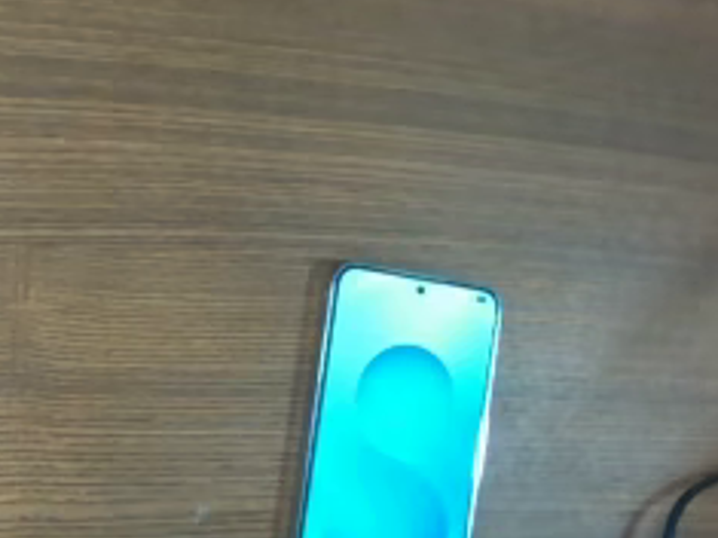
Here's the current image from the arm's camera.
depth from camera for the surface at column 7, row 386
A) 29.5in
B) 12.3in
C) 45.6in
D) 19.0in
B
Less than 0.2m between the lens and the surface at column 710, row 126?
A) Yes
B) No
B
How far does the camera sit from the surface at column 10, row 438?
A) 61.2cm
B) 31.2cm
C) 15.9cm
B
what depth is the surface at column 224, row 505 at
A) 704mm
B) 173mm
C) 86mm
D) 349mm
D
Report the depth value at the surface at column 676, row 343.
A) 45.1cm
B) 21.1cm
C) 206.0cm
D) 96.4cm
A
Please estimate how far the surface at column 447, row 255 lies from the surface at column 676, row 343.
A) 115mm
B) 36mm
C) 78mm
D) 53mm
A
